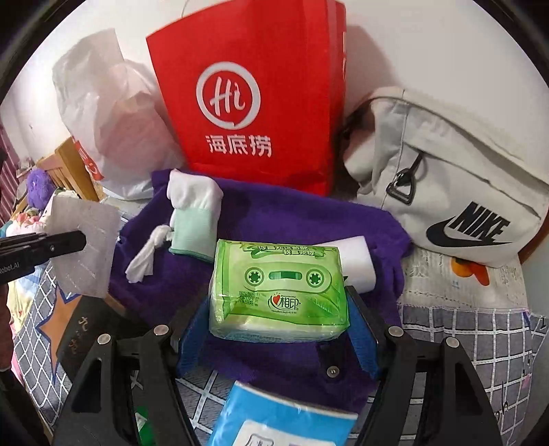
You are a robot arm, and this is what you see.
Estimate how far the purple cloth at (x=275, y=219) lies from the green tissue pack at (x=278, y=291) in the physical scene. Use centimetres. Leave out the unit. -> 17.8
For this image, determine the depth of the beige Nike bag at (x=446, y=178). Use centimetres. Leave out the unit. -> 16.4
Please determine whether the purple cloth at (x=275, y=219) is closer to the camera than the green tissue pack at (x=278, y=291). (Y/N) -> N.
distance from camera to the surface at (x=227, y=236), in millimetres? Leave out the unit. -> 265
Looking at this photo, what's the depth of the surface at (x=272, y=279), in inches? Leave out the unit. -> 4.1
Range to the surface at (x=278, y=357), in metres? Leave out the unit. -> 0.171
